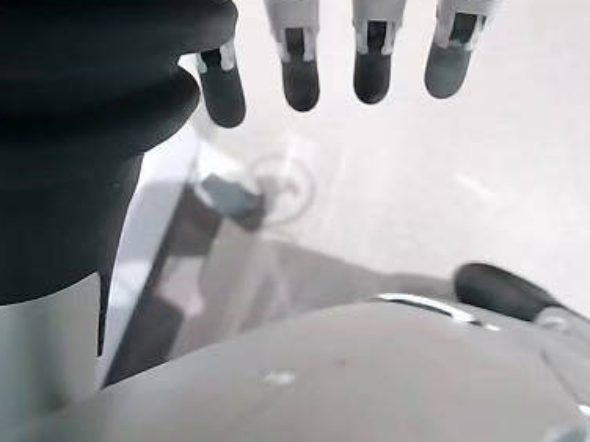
What is the depth value of the spot at pixel 551,301? Roughly is fine. approx. 52 centimeters
how far away is the spot at pixel 482,198 from the camera in this shot
Roughly is fine. approx. 57 centimeters
which one is more distant the spot at pixel 225,181 or the spot at pixel 543,192 the spot at pixel 225,181
Camera-to-spot at pixel 264,210 range? Roughly is fine. approx. 70 centimeters
what is distance of the spot at pixel 557,224 to the camera
Roughly is fine. approx. 53 centimeters
What depth does the camera see the spot at pixel 510,30 at? Roughly is fine. approx. 55 centimeters
